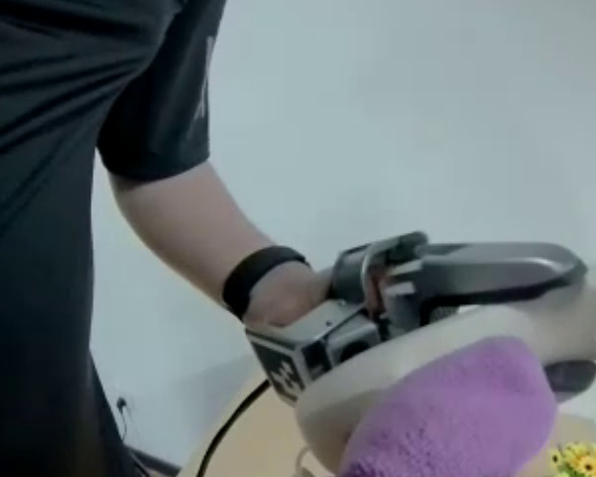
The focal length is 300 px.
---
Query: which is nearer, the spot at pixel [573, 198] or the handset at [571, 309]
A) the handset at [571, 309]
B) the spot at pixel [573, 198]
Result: A
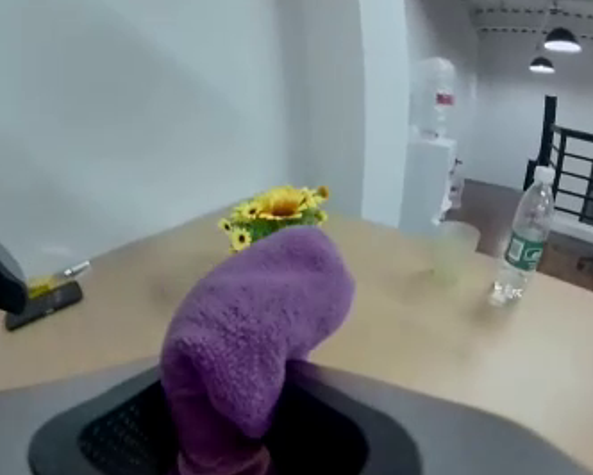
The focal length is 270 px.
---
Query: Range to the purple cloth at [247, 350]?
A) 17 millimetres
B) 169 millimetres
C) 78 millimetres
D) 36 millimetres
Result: C
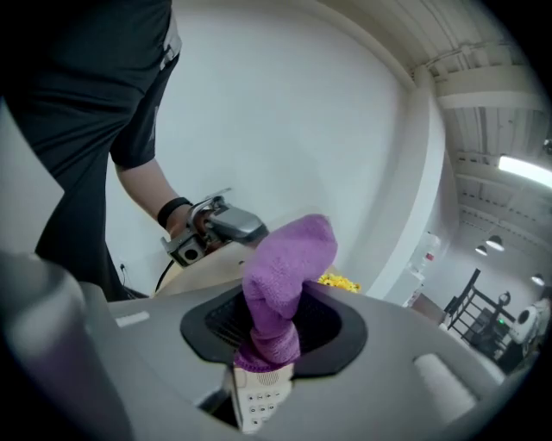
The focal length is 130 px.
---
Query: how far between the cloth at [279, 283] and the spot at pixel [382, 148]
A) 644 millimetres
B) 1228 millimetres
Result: B
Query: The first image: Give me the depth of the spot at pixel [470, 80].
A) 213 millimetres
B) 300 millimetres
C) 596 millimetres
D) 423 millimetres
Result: C
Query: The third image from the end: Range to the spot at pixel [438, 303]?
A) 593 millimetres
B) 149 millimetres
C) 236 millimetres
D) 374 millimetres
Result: B
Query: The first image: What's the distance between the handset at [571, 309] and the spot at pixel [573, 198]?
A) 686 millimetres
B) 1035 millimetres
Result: A
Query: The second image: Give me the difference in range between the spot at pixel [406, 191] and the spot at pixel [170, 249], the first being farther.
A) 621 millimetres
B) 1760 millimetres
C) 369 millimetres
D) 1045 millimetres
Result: D
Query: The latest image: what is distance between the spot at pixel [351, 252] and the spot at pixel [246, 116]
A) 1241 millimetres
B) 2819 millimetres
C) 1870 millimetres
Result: A
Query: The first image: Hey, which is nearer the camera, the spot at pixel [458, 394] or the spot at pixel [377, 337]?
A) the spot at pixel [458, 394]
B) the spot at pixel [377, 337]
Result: A
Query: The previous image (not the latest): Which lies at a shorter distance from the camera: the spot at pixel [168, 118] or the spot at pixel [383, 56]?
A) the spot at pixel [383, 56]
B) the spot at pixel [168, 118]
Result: B
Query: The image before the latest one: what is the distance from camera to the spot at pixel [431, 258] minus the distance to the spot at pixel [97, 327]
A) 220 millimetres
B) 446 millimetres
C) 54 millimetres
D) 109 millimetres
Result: A
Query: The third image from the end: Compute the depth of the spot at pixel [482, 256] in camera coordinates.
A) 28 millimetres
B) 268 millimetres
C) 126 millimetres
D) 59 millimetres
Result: C
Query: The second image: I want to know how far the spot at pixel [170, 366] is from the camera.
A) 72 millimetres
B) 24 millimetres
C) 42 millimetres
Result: A
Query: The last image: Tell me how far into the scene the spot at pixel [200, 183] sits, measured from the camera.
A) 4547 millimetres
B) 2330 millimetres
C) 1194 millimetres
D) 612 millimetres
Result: D
